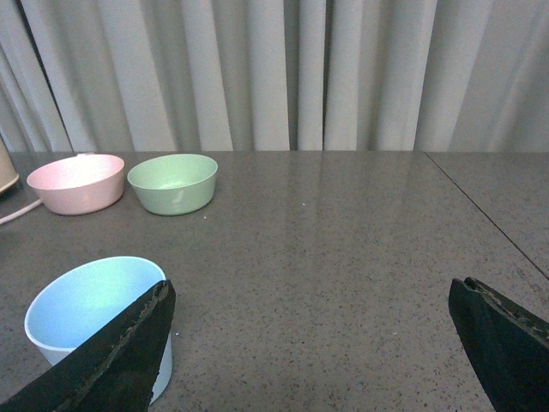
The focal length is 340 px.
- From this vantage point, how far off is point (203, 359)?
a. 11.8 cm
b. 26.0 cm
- b
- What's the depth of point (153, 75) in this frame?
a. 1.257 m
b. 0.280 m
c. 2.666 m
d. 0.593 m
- d
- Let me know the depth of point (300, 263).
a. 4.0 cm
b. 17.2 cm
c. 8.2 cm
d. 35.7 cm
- d
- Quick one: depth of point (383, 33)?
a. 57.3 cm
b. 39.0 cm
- a
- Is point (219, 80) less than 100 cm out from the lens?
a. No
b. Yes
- b
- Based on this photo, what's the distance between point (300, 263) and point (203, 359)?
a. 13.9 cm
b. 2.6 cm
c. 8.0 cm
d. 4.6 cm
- a
